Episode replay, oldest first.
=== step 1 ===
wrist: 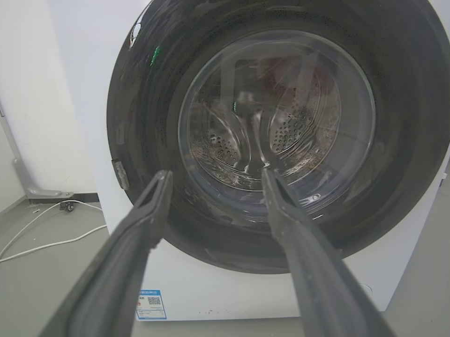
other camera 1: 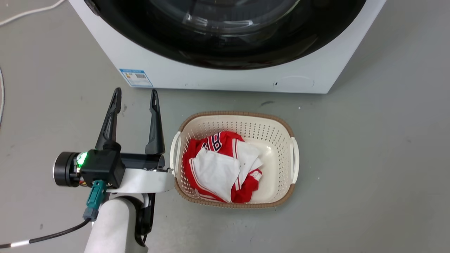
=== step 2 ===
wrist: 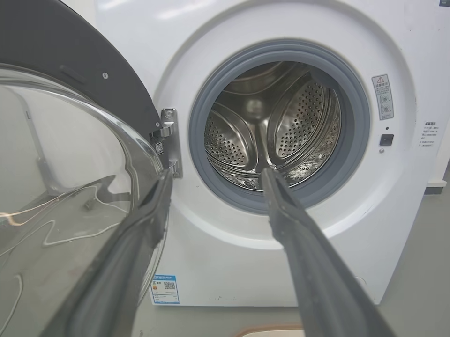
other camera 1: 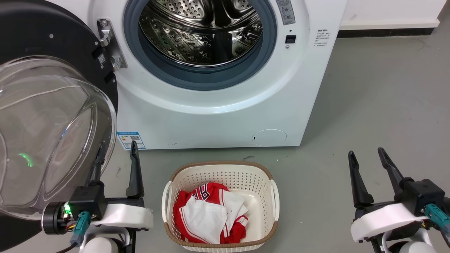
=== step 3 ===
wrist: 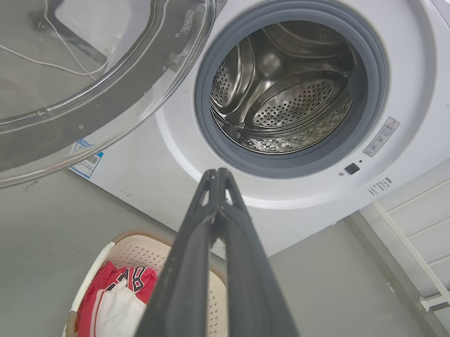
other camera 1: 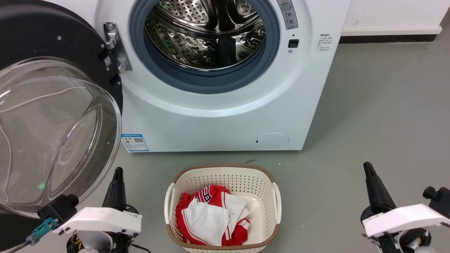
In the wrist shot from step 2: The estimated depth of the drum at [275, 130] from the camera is 32.6 in.
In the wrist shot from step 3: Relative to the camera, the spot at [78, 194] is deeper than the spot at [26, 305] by 7.3 in.
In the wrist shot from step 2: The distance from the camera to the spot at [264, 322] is 23.4 in.
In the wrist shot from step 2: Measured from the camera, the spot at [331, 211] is 19.8 in away.
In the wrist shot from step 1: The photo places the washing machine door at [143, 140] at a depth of 13.3 in.
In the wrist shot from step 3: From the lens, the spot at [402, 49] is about 13.8 in away.
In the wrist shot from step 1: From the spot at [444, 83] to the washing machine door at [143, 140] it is 16.5 in.
